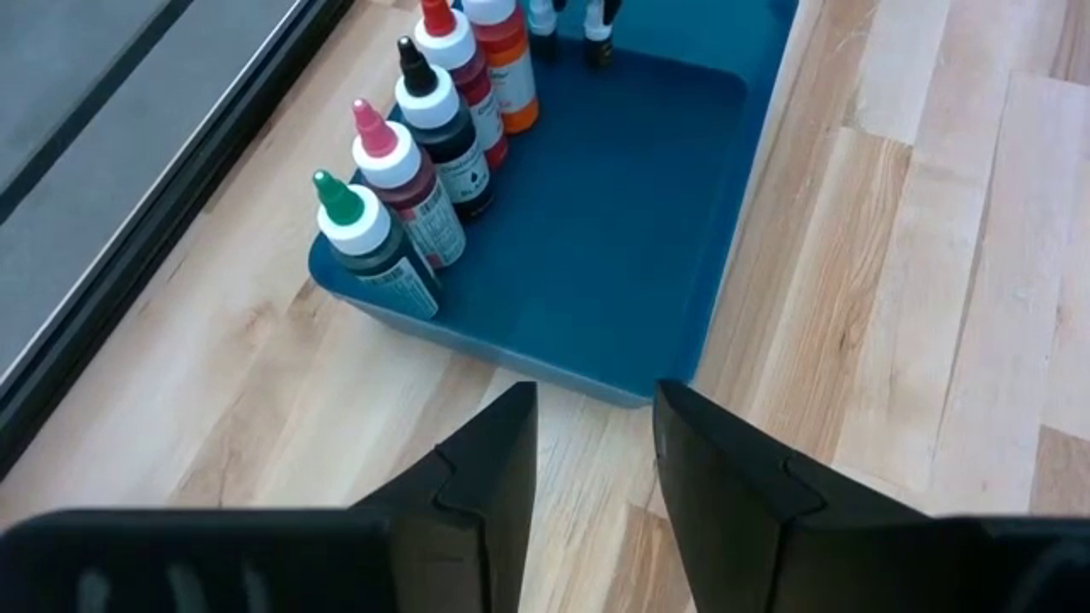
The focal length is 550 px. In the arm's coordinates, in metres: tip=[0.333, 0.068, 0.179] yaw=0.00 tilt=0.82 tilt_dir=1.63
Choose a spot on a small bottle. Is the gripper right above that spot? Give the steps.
Small bottle: pixel (377, 252)
Spot straight below the gripper: (592, 516)
Error right in the picture ≈ -0.090 m
Error up in the picture ≈ 0.098 m
Picture right, in the arm's axes = (cos(yaw), sin(yaw)) = (cos(0.00), sin(0.00)) = (1.000, 0.000)
Picture up, in the arm's axes = (-sin(yaw), cos(yaw)) = (0.000, 1.000)
Move = error right * picture right + error up * picture up = -0.090 * (1.000, 0.000) + 0.098 * (0.000, 1.000) = (-0.090, 0.098) m
New position = tip + move = (0.333, 0.068) + (-0.090, 0.098) = (0.243, 0.166) m
Distance to move = sqrt((-0.090)^2 + 0.098^2) = 0.133 m
Lined up (within 0.02 m)? 0.133 >= 0.02, so no
